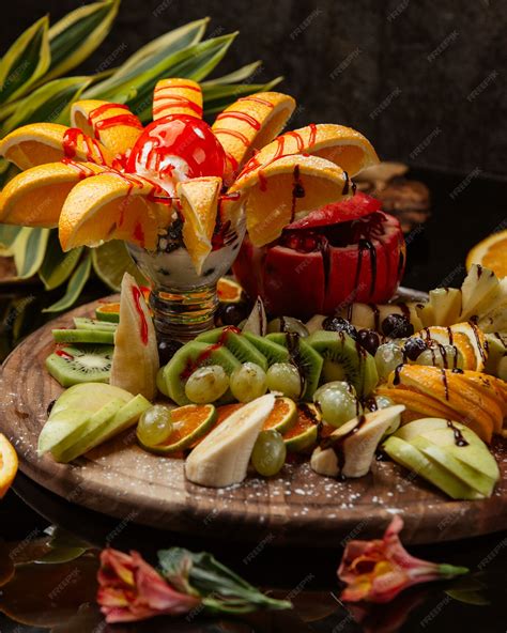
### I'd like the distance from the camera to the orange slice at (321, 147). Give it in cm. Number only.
94.8

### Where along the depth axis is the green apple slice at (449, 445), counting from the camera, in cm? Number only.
84.7

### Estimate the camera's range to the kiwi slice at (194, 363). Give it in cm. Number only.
93.2

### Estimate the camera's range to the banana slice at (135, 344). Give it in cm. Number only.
92.6

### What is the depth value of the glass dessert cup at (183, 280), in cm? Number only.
97.9

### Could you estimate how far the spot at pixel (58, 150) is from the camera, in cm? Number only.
97.1

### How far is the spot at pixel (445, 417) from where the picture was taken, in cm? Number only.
89.1

